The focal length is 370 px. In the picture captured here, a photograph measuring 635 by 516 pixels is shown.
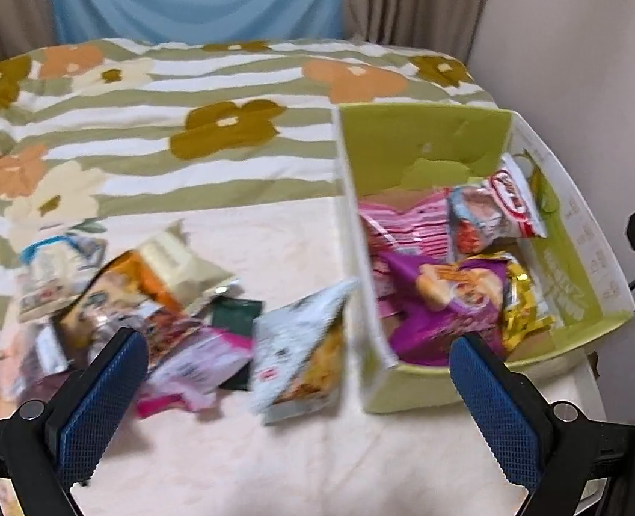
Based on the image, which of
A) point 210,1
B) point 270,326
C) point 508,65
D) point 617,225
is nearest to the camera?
point 270,326

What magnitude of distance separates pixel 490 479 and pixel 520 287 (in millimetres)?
190

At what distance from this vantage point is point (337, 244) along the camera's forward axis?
16.85 inches

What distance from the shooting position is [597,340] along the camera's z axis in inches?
9.15

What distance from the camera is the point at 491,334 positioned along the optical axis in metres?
0.301

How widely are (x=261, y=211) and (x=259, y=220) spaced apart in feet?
0.053

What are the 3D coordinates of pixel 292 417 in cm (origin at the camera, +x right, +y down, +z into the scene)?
(-2.1, 14.3, 30.9)

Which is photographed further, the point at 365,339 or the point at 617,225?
the point at 617,225

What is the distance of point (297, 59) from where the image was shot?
97.7cm

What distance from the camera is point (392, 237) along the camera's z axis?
1.138 ft

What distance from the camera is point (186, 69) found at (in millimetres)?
947

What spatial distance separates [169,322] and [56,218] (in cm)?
57.7

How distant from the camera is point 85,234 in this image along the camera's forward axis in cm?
40.7

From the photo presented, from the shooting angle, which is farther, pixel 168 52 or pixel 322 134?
pixel 168 52

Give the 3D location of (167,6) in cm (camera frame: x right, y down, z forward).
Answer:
(-59.8, -100.1, 114.3)

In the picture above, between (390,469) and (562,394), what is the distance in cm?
20.8

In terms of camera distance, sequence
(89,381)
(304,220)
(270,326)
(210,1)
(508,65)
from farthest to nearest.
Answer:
1. (210,1)
2. (508,65)
3. (304,220)
4. (270,326)
5. (89,381)

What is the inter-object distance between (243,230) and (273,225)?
3.6cm

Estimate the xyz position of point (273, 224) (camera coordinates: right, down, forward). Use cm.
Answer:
(-5.3, -4.1, 44.0)

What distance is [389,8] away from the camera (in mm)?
1147

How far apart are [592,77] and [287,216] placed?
920 millimetres

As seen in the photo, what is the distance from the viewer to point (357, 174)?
0.440m

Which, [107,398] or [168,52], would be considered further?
[168,52]
